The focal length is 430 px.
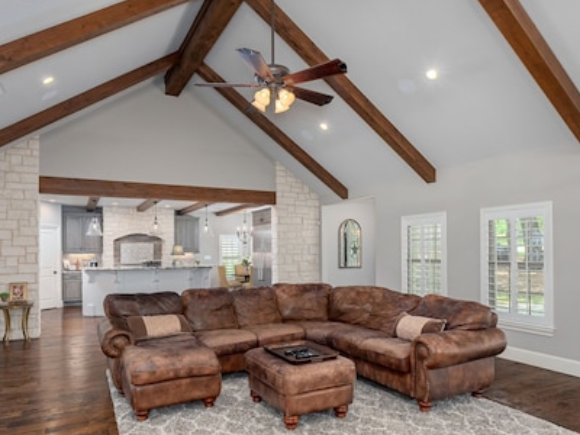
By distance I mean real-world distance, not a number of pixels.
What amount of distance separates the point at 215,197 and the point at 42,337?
12.5 ft

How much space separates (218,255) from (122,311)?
9635mm

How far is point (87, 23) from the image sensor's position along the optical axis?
4.10 metres

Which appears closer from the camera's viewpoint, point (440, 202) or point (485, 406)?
point (485, 406)

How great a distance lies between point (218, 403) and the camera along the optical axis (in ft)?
12.4

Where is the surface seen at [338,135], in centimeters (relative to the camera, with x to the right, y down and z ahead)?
(80, -135, 727)

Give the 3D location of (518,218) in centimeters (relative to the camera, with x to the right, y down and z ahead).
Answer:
(290, 2, 554)

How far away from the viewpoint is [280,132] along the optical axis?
317 inches

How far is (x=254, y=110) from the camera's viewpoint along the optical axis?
7.82 metres

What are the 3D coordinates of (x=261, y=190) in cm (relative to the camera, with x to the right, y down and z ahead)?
(-59, -53, 881)

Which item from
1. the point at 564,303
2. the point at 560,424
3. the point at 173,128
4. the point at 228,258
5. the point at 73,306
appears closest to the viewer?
the point at 560,424

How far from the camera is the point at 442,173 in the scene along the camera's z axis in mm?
6624

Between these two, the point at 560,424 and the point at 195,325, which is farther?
the point at 195,325

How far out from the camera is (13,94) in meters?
4.93

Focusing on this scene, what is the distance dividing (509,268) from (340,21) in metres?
3.75

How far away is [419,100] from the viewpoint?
566cm

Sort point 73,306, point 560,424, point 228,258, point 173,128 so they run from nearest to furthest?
point 560,424 < point 173,128 < point 73,306 < point 228,258

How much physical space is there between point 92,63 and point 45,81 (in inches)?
22.7

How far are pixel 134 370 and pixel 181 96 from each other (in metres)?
5.89

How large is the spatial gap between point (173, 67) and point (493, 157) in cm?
508

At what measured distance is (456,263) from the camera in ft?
20.7

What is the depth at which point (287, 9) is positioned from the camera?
5.44 m
